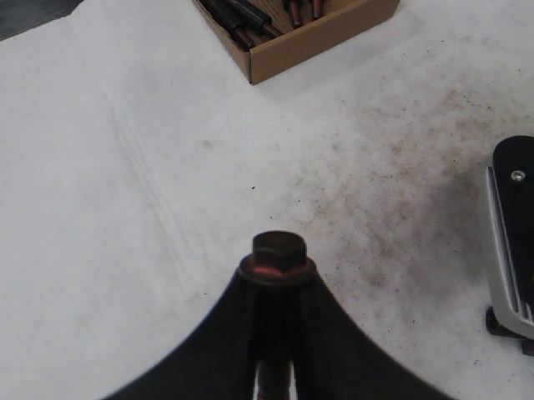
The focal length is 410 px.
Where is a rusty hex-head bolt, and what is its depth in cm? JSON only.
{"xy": [279, 250], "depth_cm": 10.0}
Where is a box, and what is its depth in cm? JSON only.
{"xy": [347, 17], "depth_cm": 34.0}
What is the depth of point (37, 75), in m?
0.360
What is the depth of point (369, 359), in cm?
7.2
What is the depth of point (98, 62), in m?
0.364
